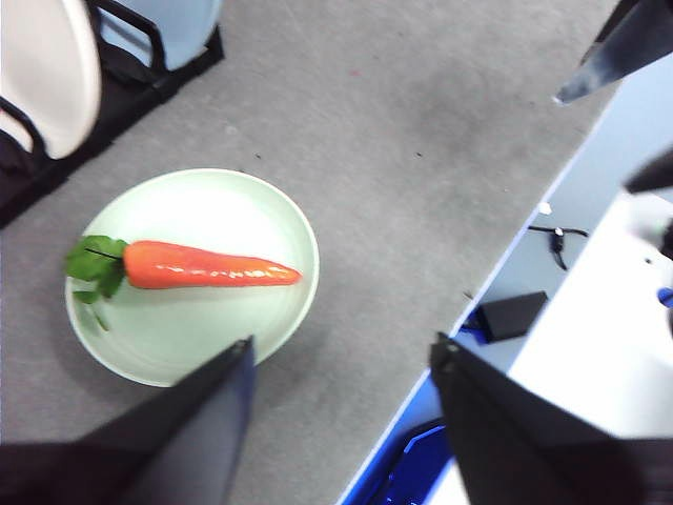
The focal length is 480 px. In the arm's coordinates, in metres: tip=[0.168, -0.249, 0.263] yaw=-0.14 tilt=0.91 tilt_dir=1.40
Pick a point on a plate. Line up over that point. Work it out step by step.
Plate: at (164, 331)
Going straight down, the gripper lands at: (330, 473)
Error right in the picture ≈ -0.136 m
Error up in the picture ≈ 0.103 m
Picture right, in the arm's axes = (cos(yaw), sin(yaw)) = (cos(-0.14), sin(-0.14)) = (0.990, -0.140)
Picture up, in the arm's axes = (-sin(yaw), cos(yaw)) = (0.140, 0.990)
Move = error right × picture right + error up × picture up = -0.136 × (0.990, -0.140) + 0.103 × (0.140, 0.990) = (-0.120, 0.121) m
New position = tip + move = (0.168, -0.249) + (-0.120, 0.121) = (0.048, -0.128) m
Distance to move = √((-0.120)² + 0.121²) = 0.170 m
Lined up to begin with (within 0.02 m)? 0.170 ≥ 0.02, so no
